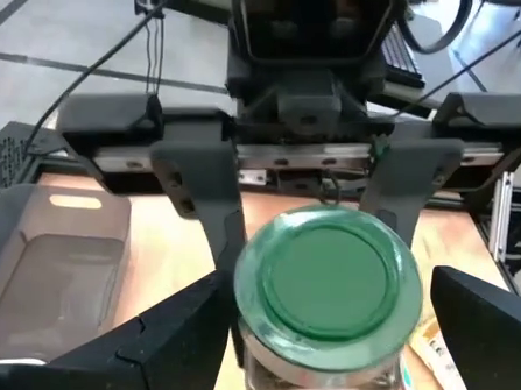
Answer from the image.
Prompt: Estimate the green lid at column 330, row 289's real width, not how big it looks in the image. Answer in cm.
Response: 4.3 centimetres wide.

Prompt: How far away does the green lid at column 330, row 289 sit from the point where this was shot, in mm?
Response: I'd estimate 87 millimetres.

